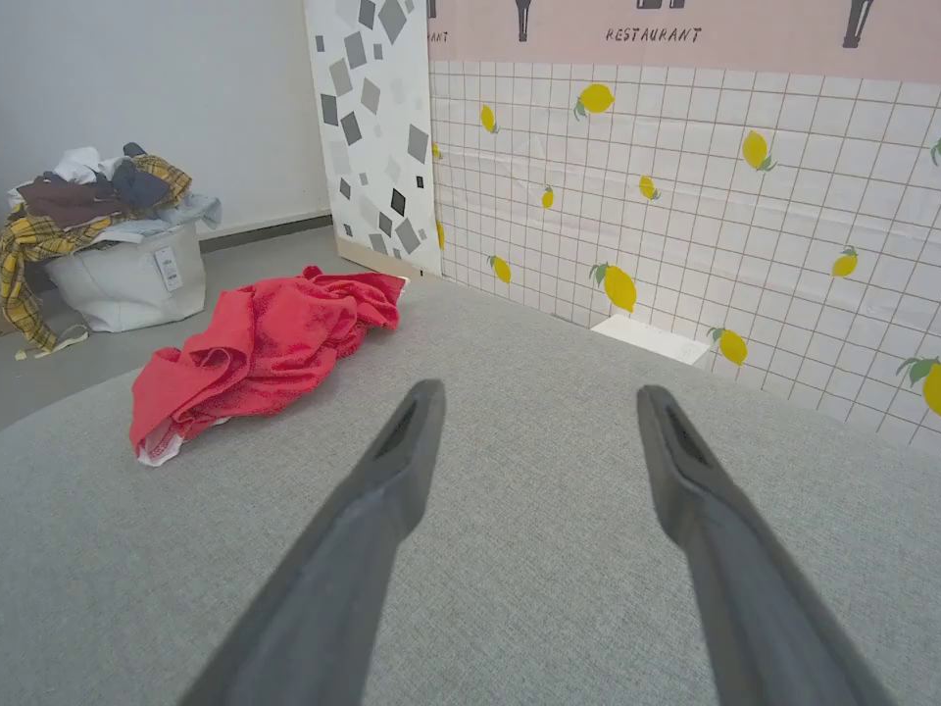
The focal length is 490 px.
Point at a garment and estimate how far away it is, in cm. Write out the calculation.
Position in the image: (292, 322)
Endpoints: (129, 435), (367, 272)
Size in the image = sqrt((367 - 129)**2 + (435 - 272)**2) = 288 px
True size ~ 23.2 cm
Distance = focal length * true size / size in the image = 490 * 23.2 / 288 = 39.5 cm
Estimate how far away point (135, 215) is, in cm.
113.4
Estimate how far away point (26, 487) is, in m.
0.316
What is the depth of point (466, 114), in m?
1.107
